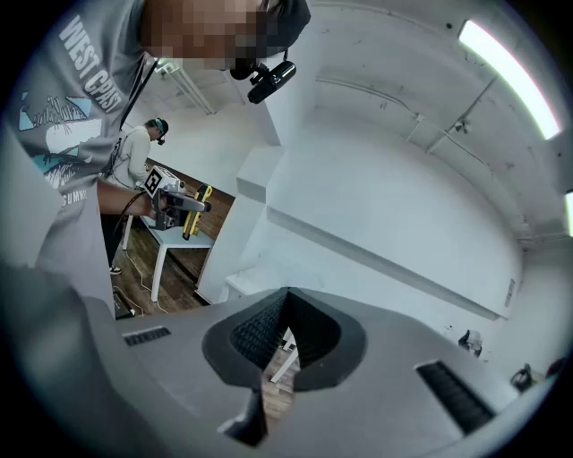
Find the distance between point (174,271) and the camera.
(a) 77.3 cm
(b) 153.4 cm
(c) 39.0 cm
b
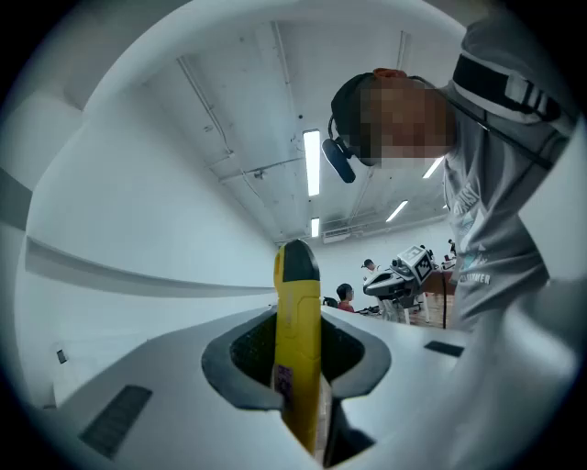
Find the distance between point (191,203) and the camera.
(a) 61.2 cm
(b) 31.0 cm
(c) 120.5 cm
c
